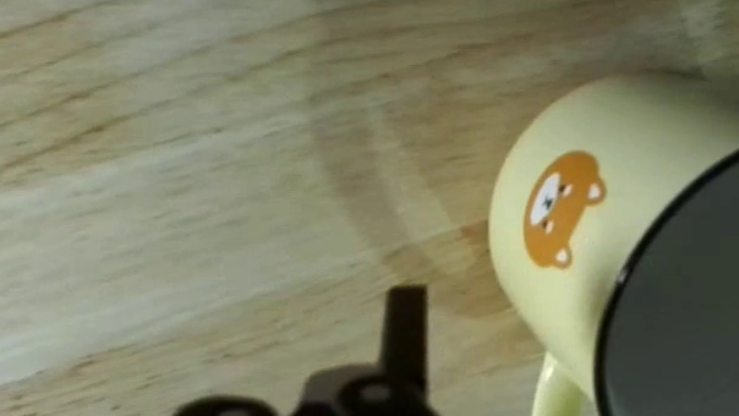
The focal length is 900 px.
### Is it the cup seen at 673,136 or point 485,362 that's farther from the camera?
point 485,362

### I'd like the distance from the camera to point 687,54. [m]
0.264 m

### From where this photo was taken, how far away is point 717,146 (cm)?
18.6 cm

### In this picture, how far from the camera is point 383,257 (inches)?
10.4 in

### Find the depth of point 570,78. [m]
0.259 m

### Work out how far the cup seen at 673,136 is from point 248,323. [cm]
13.0 cm

